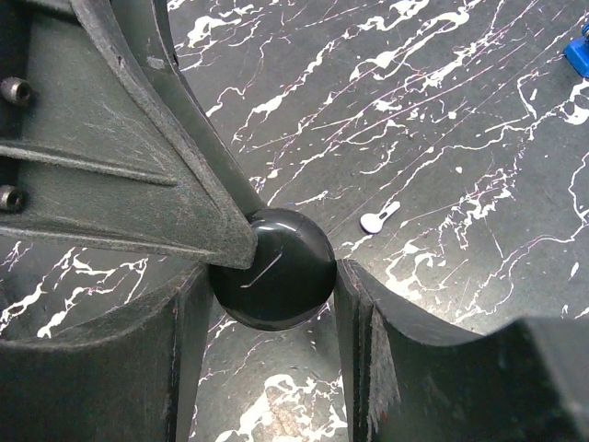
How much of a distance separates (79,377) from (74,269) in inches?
11.96

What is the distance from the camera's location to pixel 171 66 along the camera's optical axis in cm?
13.5

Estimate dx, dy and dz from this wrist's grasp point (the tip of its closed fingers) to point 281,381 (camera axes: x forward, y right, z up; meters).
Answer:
(0.104, -0.002, -0.094)

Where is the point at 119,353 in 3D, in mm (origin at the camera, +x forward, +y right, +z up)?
(63, -31, -23)

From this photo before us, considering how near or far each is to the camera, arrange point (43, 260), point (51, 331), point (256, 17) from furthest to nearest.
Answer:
point (256, 17) > point (43, 260) > point (51, 331)

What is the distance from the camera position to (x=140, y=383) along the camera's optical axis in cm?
7.2

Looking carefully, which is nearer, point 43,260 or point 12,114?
point 12,114

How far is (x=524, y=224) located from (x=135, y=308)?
0.870 feet

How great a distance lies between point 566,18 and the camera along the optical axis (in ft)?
0.99

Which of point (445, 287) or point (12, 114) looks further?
point (445, 287)

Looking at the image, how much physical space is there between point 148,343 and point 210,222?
49 mm

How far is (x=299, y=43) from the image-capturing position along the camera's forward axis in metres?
0.34

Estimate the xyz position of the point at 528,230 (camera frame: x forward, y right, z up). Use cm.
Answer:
(25.6, 16.7, -0.4)

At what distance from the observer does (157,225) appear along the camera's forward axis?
11.5 centimetres

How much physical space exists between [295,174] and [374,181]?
6.4 centimetres

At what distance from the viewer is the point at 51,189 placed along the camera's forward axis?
108 millimetres

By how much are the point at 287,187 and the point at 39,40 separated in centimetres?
21.2

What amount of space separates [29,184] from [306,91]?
0.844 ft

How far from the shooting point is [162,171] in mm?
111

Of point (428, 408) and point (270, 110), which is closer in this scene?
point (428, 408)

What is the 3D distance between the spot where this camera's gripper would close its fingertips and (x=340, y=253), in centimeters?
13.2

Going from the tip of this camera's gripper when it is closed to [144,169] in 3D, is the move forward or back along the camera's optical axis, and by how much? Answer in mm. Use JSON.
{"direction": "back", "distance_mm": 40}

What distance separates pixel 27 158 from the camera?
0.10m

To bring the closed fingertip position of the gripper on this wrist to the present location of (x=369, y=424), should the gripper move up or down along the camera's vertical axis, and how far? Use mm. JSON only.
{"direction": "down", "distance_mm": 36}

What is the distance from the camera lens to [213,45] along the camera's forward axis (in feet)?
1.18

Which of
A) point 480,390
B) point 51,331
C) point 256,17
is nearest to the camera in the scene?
point 480,390

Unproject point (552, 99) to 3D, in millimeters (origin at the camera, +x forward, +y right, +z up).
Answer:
(282, 203, 98)
